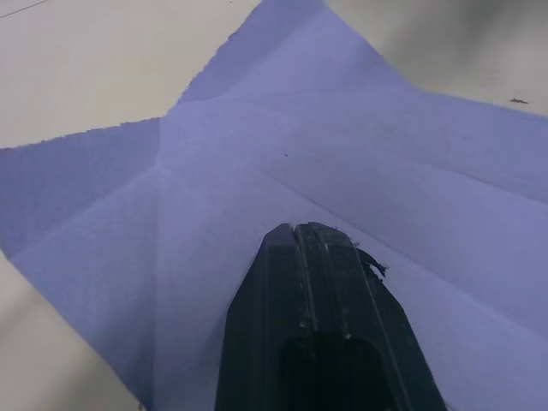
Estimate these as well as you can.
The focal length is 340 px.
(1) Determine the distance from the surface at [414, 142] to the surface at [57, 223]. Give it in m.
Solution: roughly 0.119 m
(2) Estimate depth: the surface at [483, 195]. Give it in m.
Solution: roughly 0.099 m
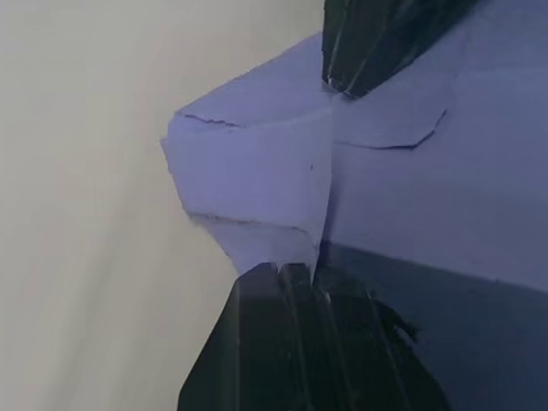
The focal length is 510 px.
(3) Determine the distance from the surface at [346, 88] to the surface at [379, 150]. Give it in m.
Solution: roughly 0.014 m
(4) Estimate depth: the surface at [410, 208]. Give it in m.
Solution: roughly 0.095 m
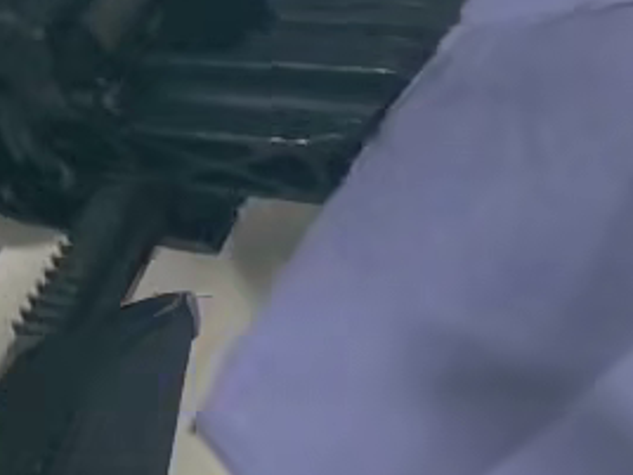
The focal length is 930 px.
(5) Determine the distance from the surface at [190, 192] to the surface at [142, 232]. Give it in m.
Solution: roughly 0.009 m
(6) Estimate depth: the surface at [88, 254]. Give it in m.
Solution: roughly 0.142 m
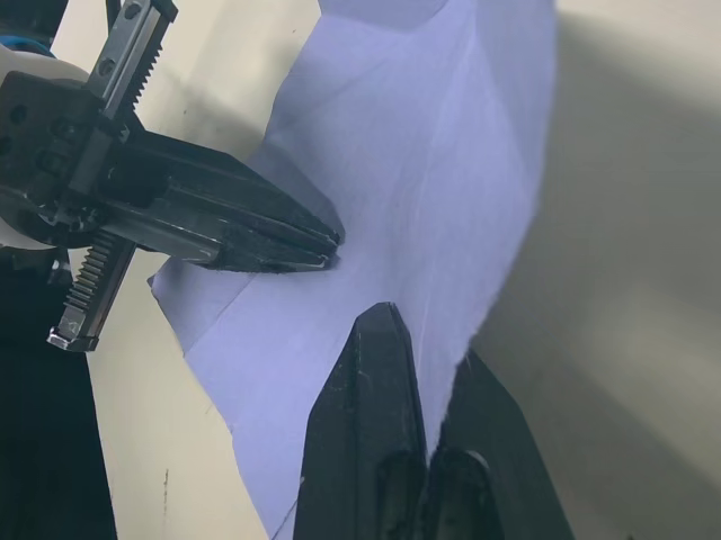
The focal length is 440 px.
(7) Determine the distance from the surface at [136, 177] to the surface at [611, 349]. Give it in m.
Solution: roughly 0.126 m
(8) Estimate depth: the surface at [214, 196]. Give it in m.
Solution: roughly 0.120 m
